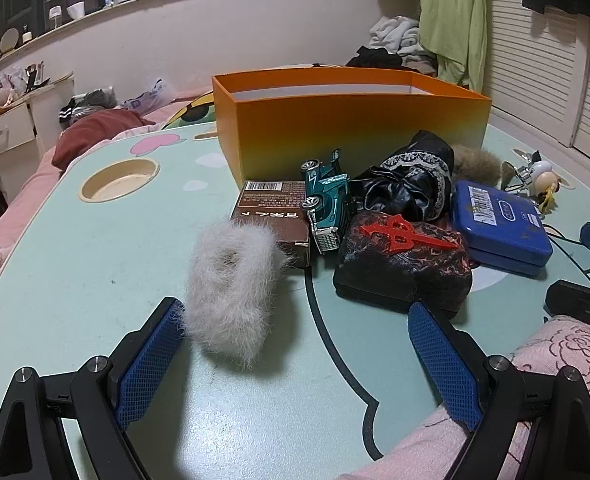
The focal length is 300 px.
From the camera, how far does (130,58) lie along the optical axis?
42.29 inches

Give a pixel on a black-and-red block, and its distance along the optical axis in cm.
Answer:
(403, 264), 11.2 cm

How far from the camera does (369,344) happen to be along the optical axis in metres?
0.113

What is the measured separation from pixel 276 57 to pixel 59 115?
3.777 feet

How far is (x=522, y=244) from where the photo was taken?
127 mm

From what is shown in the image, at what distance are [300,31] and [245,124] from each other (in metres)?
1.375

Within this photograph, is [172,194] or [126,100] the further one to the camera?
[126,100]

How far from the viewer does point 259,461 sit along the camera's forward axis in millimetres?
77

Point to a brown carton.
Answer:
(276, 214)

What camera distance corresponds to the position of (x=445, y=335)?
0.276ft

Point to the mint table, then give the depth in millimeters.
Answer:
[57, 264], 144 millimeters

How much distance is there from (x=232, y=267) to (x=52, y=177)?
3.355ft

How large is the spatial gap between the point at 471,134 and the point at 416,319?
205 mm

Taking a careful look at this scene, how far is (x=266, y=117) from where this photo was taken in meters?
0.163

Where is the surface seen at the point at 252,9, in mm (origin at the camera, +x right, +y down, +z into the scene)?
(-202, -1068, 1059)

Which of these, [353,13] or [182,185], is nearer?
[182,185]

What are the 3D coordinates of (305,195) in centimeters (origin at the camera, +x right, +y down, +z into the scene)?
(0.6, -2.4, 15.8)

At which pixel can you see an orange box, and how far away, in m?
[355, 118], 0.180 m

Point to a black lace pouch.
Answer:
[407,183]

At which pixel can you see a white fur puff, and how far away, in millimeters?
[230,283], 102 millimeters

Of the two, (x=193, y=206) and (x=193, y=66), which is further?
(x=193, y=66)

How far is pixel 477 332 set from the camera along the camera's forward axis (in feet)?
0.366

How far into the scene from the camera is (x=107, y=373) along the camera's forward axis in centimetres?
6.5
